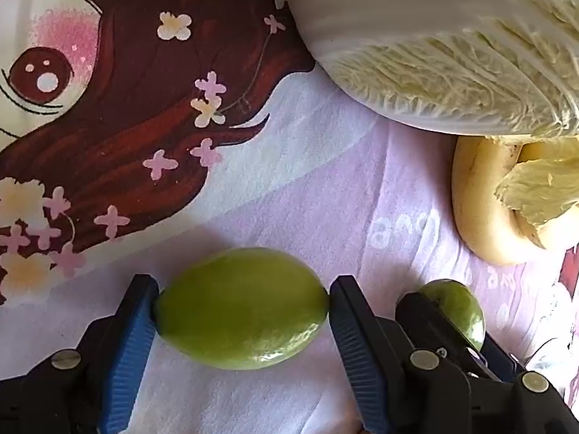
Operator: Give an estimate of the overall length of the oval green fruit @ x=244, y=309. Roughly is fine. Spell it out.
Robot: five centimetres
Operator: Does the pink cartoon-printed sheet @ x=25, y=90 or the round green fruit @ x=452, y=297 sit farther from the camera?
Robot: the round green fruit
